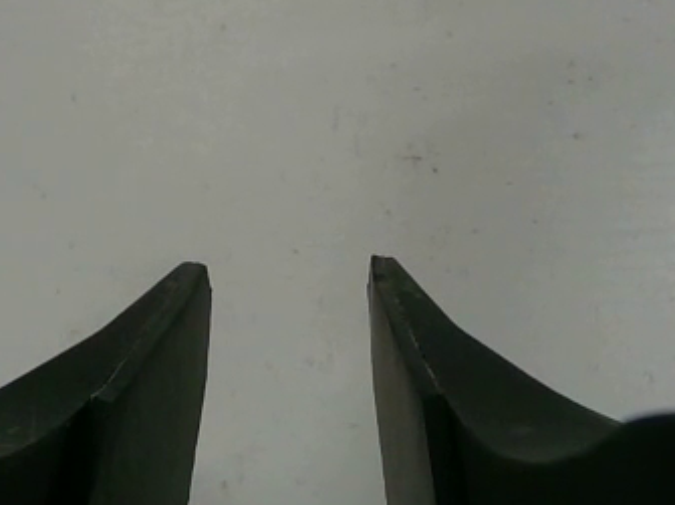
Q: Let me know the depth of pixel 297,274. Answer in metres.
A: 0.27
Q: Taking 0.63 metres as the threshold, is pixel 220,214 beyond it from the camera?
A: no
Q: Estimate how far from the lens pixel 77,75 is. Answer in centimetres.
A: 34
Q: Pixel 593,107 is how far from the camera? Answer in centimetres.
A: 23
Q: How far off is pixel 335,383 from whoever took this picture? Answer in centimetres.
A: 26
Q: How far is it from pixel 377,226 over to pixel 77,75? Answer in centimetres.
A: 16
